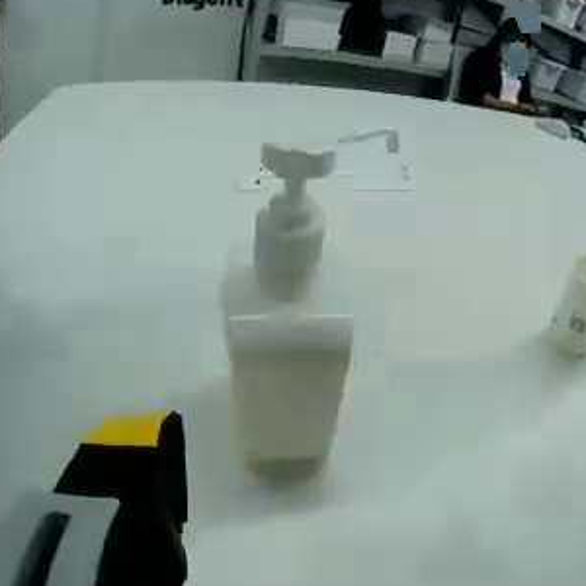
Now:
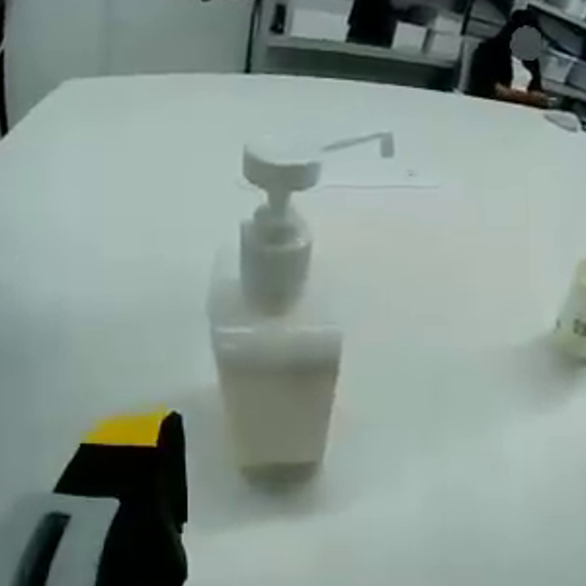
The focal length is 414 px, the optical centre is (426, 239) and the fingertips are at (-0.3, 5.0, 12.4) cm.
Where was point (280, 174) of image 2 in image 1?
[298, 162]
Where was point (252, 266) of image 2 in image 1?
[267, 253]
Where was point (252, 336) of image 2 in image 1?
[266, 323]
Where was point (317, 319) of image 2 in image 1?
[329, 307]
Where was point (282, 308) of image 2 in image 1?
[296, 294]
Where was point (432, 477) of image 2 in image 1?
[437, 471]
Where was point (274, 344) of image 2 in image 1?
[287, 331]
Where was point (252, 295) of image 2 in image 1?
[266, 282]
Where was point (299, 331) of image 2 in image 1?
[312, 318]
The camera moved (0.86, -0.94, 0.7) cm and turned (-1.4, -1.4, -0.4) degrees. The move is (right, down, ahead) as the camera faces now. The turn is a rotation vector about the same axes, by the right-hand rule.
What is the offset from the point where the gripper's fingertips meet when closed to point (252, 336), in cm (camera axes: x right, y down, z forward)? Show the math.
In image 1: (266, 323)
Lens distortion: too large to triangulate
Estimated depth: about 16.1 cm
Right of the camera: about -7.4 cm
Down from the camera: about 4.1 cm
Offset = (right, down, depth) - fingertips = (-7.4, 4.1, 16.1) - (-0.3, 5.0, 12.4) = (-7.1, -0.9, 3.7) cm
Between the fingers? no
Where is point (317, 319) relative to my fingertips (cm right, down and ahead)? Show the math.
In image 1: (329, 307)
Lens distortion: small
Without the rotation = (329, 307) rotated by (1.4, 1.4, 0.4) degrees = (340, 296)
Disparity in x = 340 - 317 = 23 px
Pixels from centre = 340 - 426 = -86 px
Depth = (focal length * move right - pixels from centre * move ahead) / disparity = (414 * 0.86 - (-86) * 0.7) / 23 = (356.04 - (-60.2)) / 23 = 416.24 / 23 = 18.1 cm
Right of the camera: about -5.0 cm
Down from the camera: about 3.6 cm
Offset = (right, down, depth) - fingertips = (-5.0, 3.6, 18.1) - (-0.3, 5.0, 12.4) = (-4.7, -1.4, 5.7) cm
Between the fingers? no
